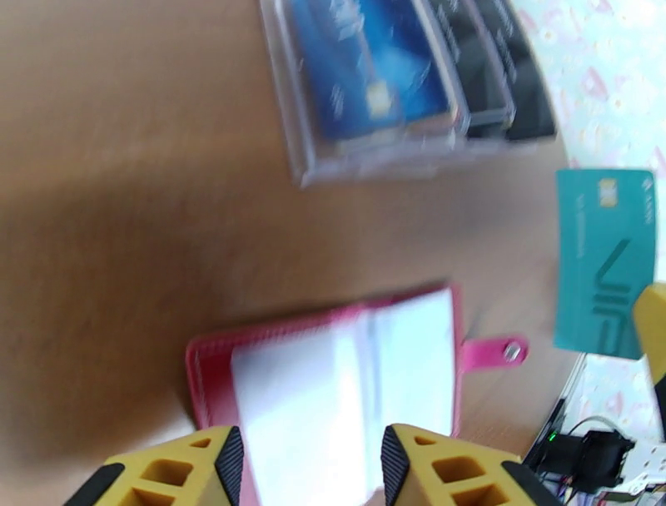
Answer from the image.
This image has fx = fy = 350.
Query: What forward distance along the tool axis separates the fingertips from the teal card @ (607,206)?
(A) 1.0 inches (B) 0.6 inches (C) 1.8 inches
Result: (C)
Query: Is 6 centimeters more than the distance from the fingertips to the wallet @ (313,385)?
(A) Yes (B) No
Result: (A)
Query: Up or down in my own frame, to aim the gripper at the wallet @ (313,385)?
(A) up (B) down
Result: (B)
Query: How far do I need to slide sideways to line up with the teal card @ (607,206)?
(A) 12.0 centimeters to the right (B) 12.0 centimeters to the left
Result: (A)
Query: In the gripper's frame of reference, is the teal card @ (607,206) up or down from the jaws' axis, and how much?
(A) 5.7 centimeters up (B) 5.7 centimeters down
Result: (A)
